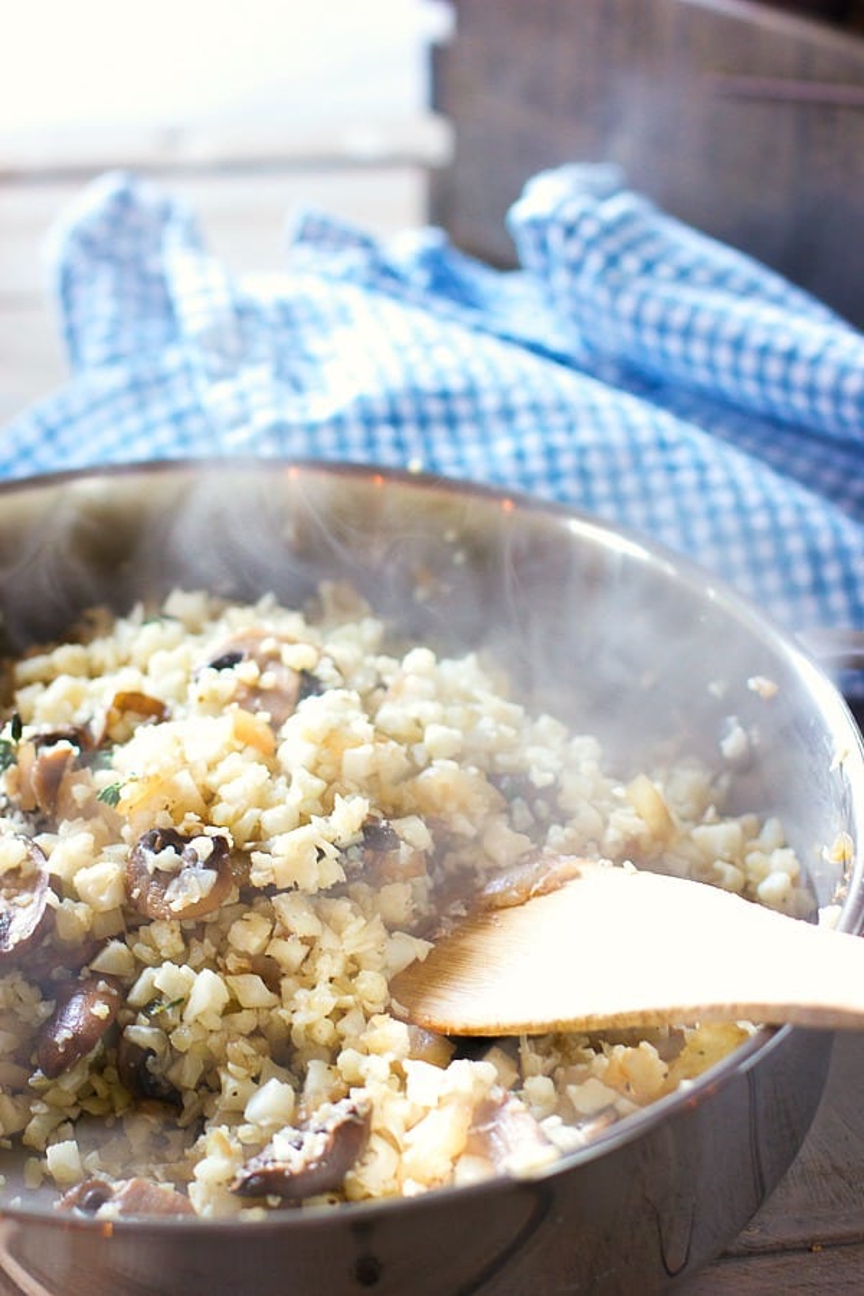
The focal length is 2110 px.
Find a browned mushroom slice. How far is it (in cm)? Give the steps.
Pixel: (308, 1155)
Opposite edges: (239, 1195), (370, 1118)
Span in pixels = √((370 - 239)² + (1195 - 1118)²) = 152 px
Real span ≈ 3.5 cm
Distance = focal length · real span / span in pixels = 2110 · 3.5 / 152 = 48.6 cm
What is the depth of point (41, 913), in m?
0.541
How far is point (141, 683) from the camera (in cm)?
63.5
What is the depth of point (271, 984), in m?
0.542
